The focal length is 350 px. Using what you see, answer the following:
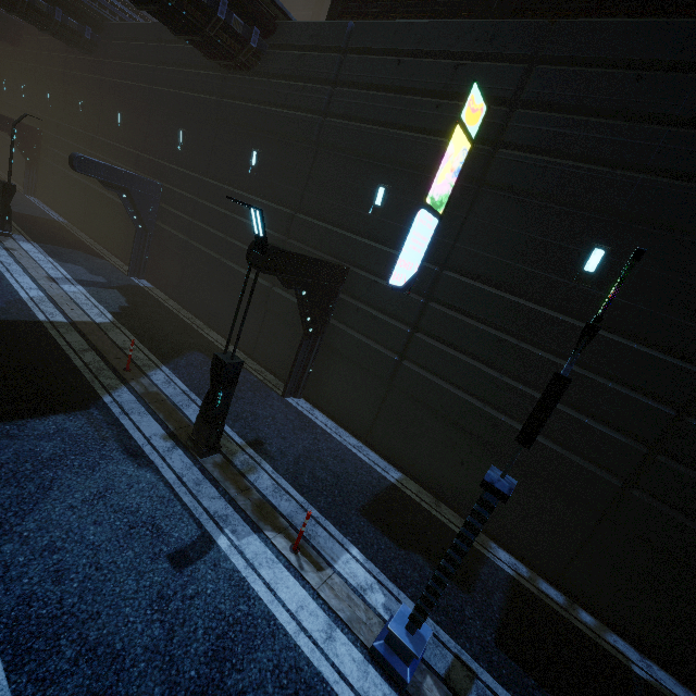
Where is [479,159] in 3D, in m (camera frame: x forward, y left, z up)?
(8.95, -3.37, 4.85)

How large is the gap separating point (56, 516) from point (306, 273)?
286 inches

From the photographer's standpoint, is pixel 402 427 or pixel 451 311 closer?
pixel 451 311

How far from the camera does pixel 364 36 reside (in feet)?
34.9

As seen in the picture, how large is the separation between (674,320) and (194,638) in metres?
10.3

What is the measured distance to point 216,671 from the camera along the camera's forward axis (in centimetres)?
461

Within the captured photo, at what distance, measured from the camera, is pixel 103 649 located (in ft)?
14.4

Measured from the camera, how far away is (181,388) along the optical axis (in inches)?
408

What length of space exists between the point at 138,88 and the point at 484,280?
20546 millimetres

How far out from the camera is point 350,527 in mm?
7766

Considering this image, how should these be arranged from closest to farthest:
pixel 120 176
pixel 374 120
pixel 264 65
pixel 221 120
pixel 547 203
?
pixel 547 203, pixel 374 120, pixel 264 65, pixel 221 120, pixel 120 176

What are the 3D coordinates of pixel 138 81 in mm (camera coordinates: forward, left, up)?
(18125, 10903, 13905)

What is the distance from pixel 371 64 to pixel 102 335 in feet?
39.5

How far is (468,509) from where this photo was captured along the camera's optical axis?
31.6 feet

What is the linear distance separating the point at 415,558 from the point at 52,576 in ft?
21.1

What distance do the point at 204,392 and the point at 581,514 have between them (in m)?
10.5

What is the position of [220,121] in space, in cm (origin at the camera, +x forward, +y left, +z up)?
(1469, 539, 957)

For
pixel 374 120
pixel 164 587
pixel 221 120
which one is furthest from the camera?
pixel 221 120

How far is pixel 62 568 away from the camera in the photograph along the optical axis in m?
5.04

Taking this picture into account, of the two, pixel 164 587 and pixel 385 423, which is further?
pixel 385 423

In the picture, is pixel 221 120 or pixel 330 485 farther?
pixel 221 120

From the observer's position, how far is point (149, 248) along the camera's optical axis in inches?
704

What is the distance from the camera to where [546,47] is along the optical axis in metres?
8.04
